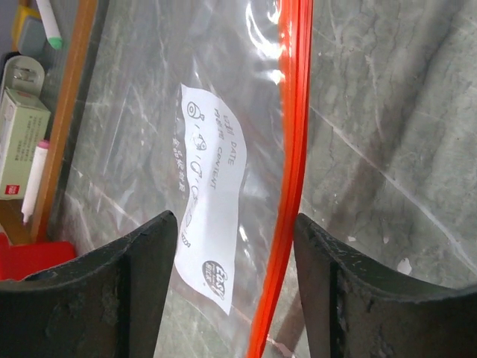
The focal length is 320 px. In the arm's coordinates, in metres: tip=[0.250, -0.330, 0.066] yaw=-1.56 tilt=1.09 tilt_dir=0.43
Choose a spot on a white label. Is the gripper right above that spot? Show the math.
White label: pixel (212, 187)
Where the gripper would land: (294, 214)
Offset right in the picture ~ -0.068 m
Offset up in the picture ~ 0.017 m
Picture right, in the arm's axes = (cos(yaw), sin(yaw)) = (cos(-1.56), sin(-1.56)) = (0.011, -1.000)
Picture up, in the arm's axes = (-sin(yaw), cos(yaw)) = (1.000, 0.011)
Move = offset right * picture right + offset up * picture up = -0.068 * (0.011, -1.000) + 0.017 * (1.000, 0.011) = (0.016, 0.068) m
Target = tip + move = (0.250, -0.330) + (0.016, 0.068) = (0.266, -0.262) m
Length of the move = sqrt(0.016**2 + 0.068**2) = 0.070 m
Lined up (within 0.02 m)? 0.070 >= 0.02, so no
